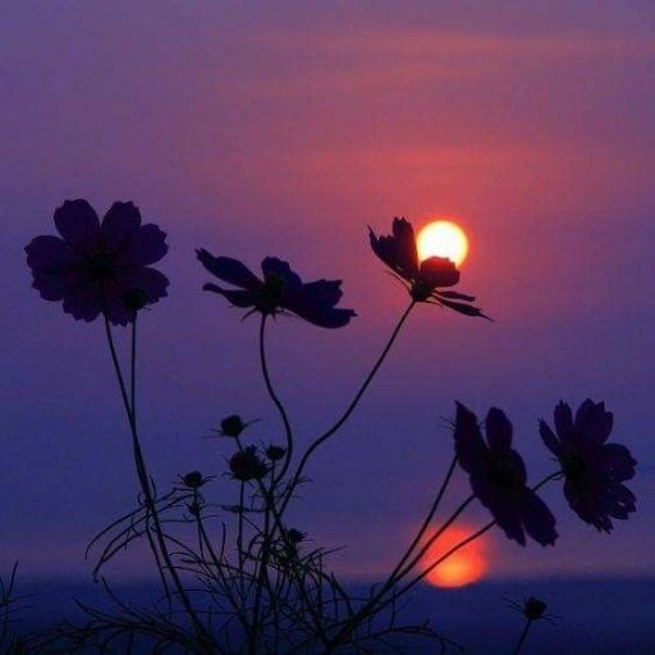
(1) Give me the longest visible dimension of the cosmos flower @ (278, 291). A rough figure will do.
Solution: 82 millimetres
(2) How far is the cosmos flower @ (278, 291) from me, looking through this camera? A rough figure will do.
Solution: 852 millimetres
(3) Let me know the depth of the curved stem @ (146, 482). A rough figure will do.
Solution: 802 millimetres
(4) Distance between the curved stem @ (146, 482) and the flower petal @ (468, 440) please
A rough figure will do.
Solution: 165 millimetres
